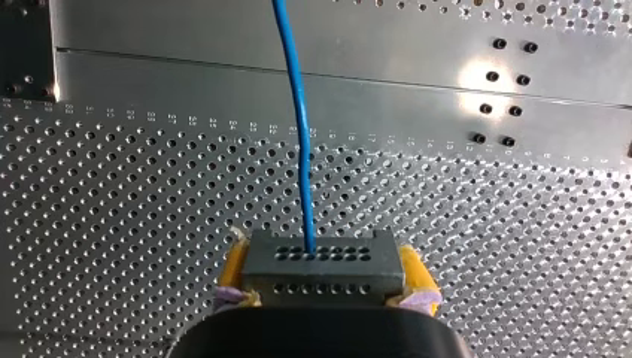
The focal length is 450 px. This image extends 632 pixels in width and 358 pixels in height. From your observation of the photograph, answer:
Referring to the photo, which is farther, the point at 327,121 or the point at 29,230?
the point at 29,230

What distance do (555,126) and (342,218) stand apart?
232mm

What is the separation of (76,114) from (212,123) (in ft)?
0.432

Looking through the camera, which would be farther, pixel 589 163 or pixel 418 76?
pixel 589 163

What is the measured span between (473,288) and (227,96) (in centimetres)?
33.8

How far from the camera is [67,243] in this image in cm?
48.4

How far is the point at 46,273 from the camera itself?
1.626 feet

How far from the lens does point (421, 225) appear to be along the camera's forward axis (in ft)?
1.580

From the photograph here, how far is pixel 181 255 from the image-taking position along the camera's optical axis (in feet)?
1.608

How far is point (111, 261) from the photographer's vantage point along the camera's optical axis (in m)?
0.491

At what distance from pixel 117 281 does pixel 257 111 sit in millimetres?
250

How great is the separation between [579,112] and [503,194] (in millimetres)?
107

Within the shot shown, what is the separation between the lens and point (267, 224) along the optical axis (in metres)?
0.484

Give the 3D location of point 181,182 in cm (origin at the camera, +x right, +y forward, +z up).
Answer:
(-14.1, 46.4, 0.9)

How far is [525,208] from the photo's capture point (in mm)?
476

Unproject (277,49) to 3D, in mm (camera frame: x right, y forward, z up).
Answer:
(-38, 425, 134)

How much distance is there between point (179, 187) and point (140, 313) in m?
0.161

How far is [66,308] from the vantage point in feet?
1.682

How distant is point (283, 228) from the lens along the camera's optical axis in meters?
0.483

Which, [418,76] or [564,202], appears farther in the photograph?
[564,202]

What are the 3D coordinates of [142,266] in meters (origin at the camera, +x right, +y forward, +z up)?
(-0.192, 0.493, -0.082)
